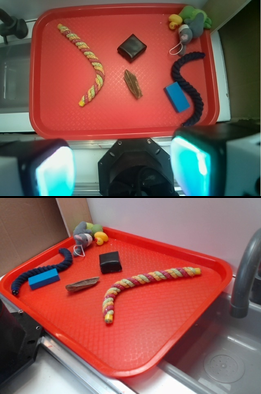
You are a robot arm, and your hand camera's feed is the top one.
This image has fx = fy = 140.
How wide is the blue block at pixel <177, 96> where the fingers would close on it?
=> roughly 3.4 cm
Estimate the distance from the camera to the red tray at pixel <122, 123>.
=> roughly 28.6 cm
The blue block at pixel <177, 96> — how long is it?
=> roughly 6.3 cm
